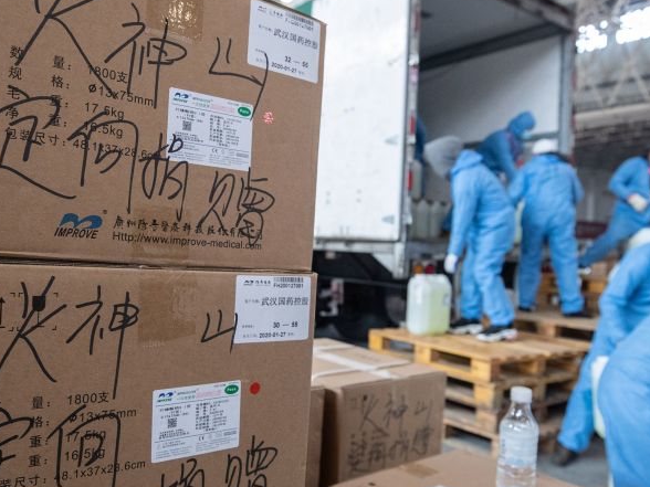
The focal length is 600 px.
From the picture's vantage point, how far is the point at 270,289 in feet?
3.90

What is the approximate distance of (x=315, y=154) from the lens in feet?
4.16

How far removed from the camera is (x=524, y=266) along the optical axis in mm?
5369

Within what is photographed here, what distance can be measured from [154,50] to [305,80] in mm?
328

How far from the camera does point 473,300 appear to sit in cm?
472

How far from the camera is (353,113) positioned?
14.6ft

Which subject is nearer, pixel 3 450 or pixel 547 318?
pixel 3 450

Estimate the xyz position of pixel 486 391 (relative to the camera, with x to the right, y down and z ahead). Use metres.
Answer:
(1.00, 0.92, 3.62)

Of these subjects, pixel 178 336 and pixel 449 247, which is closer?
pixel 178 336

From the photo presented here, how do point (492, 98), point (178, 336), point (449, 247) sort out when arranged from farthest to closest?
point (492, 98)
point (449, 247)
point (178, 336)

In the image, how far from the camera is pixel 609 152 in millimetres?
21154

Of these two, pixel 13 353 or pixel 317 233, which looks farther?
pixel 317 233

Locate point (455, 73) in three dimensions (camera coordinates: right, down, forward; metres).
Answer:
(1.34, -1.73, 6.26)

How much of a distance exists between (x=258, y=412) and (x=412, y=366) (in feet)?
3.59

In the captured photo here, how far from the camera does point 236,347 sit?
1131 mm

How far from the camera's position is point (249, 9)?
117cm

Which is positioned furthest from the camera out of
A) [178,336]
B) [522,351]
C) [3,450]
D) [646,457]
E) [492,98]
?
[492,98]

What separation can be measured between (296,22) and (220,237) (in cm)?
48

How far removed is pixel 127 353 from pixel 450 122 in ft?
18.9

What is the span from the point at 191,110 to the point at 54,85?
227mm

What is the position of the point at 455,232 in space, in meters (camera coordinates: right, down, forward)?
(1.00, -0.08, 4.55)

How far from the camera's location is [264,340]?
1.18 meters

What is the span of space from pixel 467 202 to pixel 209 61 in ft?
12.0
